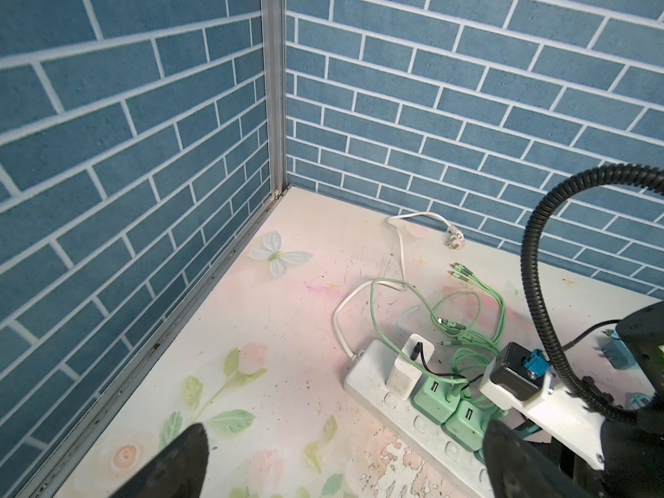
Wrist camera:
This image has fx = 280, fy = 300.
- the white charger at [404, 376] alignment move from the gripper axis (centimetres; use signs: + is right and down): [8, 16]
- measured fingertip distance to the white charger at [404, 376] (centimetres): 25
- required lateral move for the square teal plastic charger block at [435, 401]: right
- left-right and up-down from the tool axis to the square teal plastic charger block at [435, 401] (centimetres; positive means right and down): [11, 18]
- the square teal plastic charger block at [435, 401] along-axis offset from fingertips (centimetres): 16
